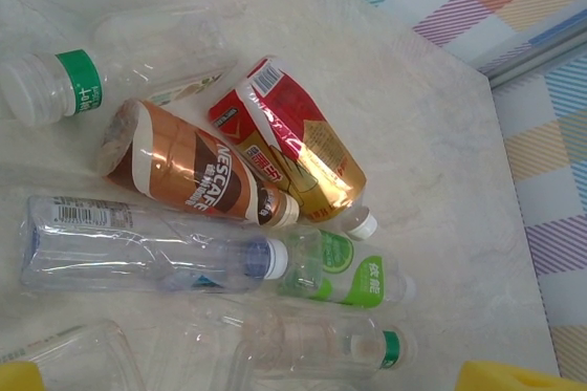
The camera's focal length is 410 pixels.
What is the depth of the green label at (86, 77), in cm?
25.8
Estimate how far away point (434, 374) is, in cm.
45.3
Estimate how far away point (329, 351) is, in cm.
35.0
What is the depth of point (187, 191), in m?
0.274
